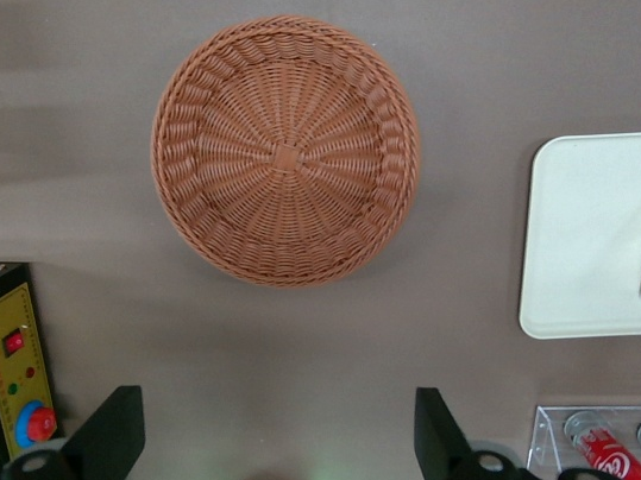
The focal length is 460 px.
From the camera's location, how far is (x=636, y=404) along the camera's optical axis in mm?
653

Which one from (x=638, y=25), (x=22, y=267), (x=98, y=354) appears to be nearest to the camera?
(x=638, y=25)

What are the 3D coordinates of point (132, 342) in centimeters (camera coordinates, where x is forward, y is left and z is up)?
(63.5, 26.1, -14.3)

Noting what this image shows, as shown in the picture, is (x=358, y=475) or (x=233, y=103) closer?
(x=233, y=103)

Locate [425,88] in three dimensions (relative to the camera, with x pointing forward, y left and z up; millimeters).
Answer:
(532, -120, 174)

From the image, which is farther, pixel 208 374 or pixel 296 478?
pixel 296 478

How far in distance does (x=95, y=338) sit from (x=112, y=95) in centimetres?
32.7

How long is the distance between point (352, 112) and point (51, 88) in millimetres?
353

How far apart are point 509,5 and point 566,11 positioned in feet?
0.207

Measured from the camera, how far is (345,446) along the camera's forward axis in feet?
2.233

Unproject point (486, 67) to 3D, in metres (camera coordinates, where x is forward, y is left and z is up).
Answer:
(0.525, -0.189, 0.196)

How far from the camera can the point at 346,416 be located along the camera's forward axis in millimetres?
666

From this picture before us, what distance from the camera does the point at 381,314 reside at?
61.7 centimetres

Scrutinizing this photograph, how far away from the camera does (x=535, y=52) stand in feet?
1.705

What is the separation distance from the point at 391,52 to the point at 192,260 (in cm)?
35.2

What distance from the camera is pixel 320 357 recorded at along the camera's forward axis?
63.7 centimetres

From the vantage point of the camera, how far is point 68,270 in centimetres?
60.4

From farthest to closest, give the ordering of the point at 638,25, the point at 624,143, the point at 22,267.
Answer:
the point at 22,267
the point at 624,143
the point at 638,25

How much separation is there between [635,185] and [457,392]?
1.154 ft

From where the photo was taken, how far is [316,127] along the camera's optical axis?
530 mm

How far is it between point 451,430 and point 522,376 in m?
0.597

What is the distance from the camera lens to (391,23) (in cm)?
51.2
